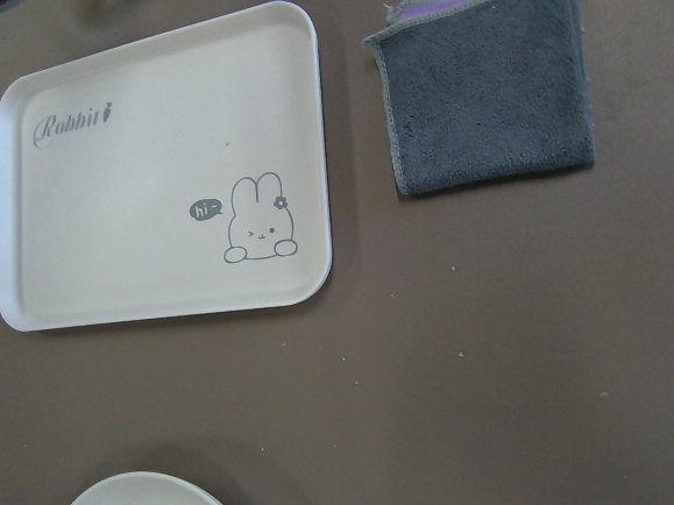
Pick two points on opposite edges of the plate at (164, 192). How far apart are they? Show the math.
Actual size ~ 22.7 cm
Edge pixels: (145, 40), (172, 316)
Size in the image = sqrt((172 - 145)**2 + (316 - 40)**2) = 277 px
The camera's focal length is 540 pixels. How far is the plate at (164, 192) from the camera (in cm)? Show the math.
Depth = focal length * actual size / size in the image = 540 * 22.7 / 277 = 44.3 cm
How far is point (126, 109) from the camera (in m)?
0.442
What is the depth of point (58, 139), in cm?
46.3
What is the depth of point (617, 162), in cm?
32.1
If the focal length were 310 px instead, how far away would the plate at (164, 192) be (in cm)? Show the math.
Depth = focal length * actual size / size in the image = 310 * 22.7 / 277 = 25.4 cm
